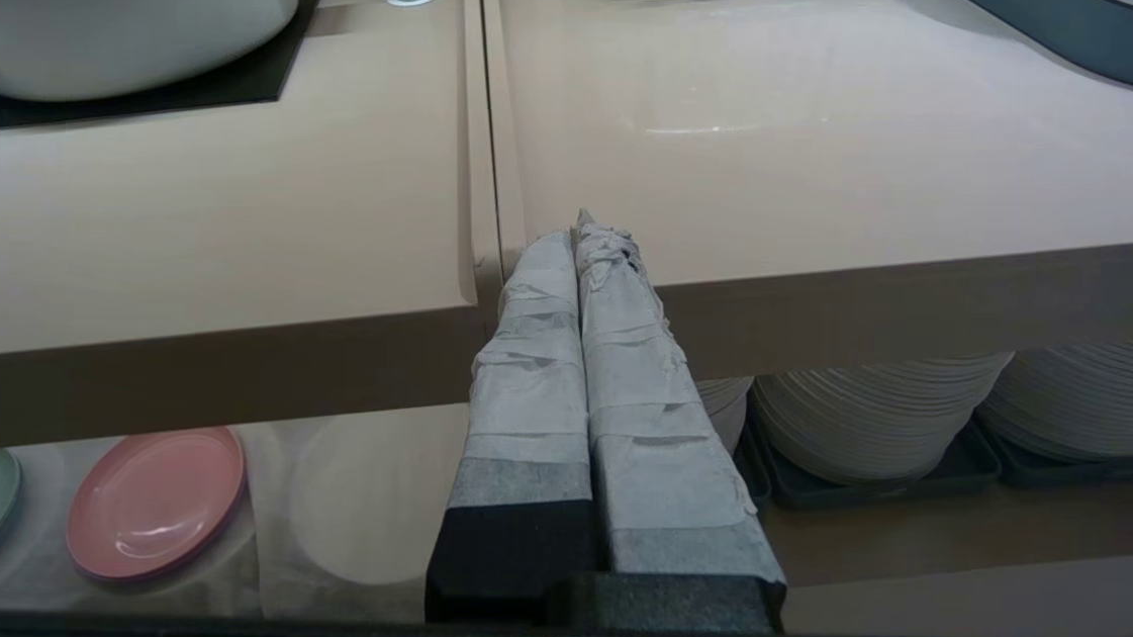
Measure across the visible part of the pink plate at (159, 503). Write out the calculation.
True span ~ 18.7 cm
Endpoints: (69, 513), (238, 496)
Span in the image = sqrt((238 - 69)**2 + (513 - 496)**2) = 170 px
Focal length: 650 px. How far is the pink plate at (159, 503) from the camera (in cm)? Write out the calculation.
Distance from the camera = focal length * true span / span in the image = 650 * 18.7 / 170 = 71.5 cm
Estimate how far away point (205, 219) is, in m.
0.415
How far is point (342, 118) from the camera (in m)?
0.500
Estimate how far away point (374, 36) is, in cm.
61.0
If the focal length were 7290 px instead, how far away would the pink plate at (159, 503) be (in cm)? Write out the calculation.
Distance from the camera = focal length * true span / span in the image = 7290 * 18.7 / 170 = 801.9 cm
